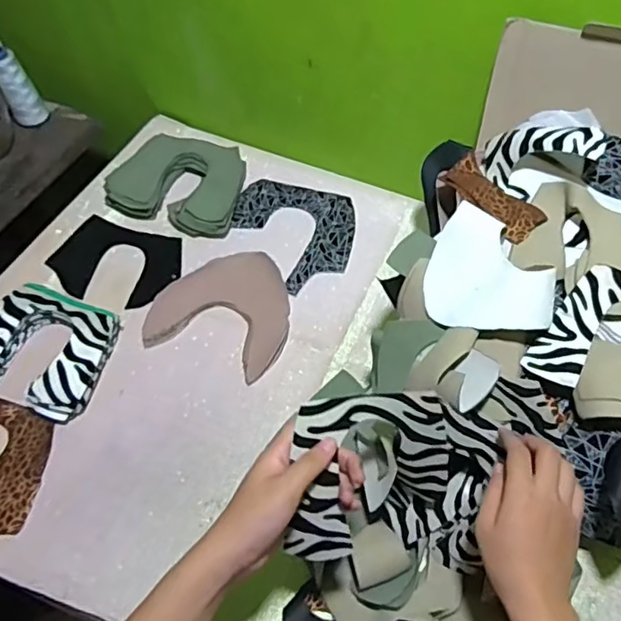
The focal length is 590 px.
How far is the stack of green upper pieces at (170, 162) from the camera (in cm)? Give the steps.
Edge pixels: (105, 178), (232, 218)
Real size ≈ 18.4 cm
Size in the image = sqrt((232 - 105)^2 + (218 - 178)^2) = 133 px
Distance = focal length * real size / size in the image = 590 * 18.4 / 133 = 81.6 cm
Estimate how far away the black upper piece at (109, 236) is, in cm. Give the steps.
Edge pixels: (58, 248), (175, 280)
Real size ≈ 15.6 cm
Size in the image = sqrt((175 - 58)^2 + (280 - 248)^2) = 121 px
Distance = focal length * real size / size in the image = 590 * 15.6 / 121 = 76.1 cm
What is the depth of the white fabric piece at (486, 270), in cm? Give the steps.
Edge pixels: (423, 279), (556, 279)
Real size ≈ 12.7 cm
Size in the image = 556 - 423 = 133 px
Distance = focal length * real size / size in the image = 590 * 12.7 / 133 = 56.3 cm
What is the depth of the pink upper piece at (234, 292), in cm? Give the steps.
Edge pixels: (143, 324), (289, 323)
Real size ≈ 18.0 cm
Size in the image = sqrt((289 - 143)^2 + (324 - 323)^2) = 146 px
Distance = focal length * real size / size in the image = 590 * 18.0 / 146 = 72.7 cm
